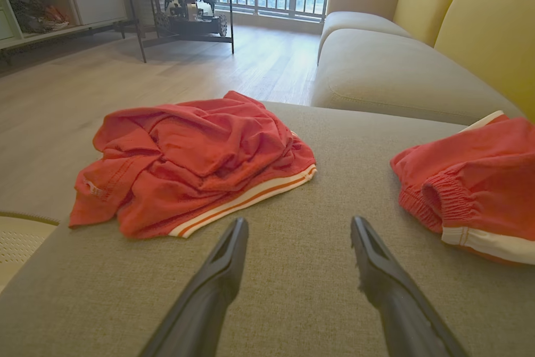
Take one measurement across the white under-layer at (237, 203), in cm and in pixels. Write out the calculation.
Actual size ≈ 14.9 cm
Edges: (169, 235), (315, 168)
Size in the image = sqrt((315 - 169)^2 + (235 - 168)^2) = 161 px
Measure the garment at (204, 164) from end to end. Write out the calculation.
Actual size ≈ 22.5 cm
Edges: (75, 187), (308, 147)
Size in the image = sqrt((308 - 75)^2 + (187 - 147)^2) = 236 px
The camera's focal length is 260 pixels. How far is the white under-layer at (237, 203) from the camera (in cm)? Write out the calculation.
Depth = focal length * actual size / size in the image = 260 * 14.9 / 161 = 24.1 cm
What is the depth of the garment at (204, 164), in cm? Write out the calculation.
Depth = focal length * actual size / size in the image = 260 * 22.5 / 236 = 24.8 cm
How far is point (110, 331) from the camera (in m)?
0.164
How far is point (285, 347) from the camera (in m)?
0.164
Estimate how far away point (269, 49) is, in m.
2.172
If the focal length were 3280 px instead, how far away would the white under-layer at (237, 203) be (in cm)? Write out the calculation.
Depth = focal length * actual size / size in the image = 3280 * 14.9 / 161 = 303.6 cm
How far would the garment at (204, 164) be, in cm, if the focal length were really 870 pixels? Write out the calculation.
Depth = focal length * actual size / size in the image = 870 * 22.5 / 236 = 82.9 cm
